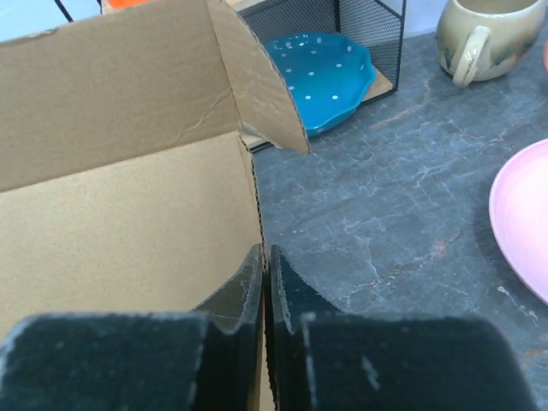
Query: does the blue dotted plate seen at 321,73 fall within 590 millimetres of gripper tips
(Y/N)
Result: Y
